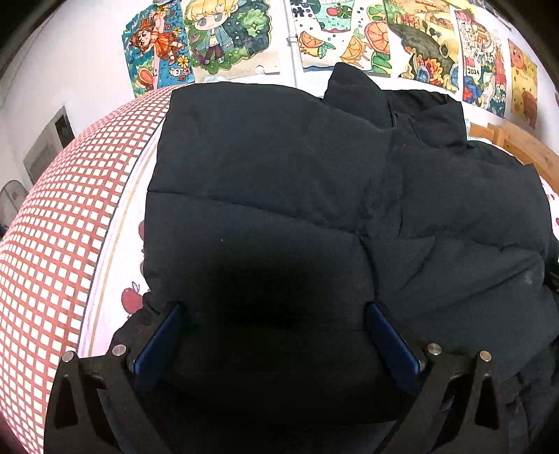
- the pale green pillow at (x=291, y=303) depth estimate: No pale green pillow in view
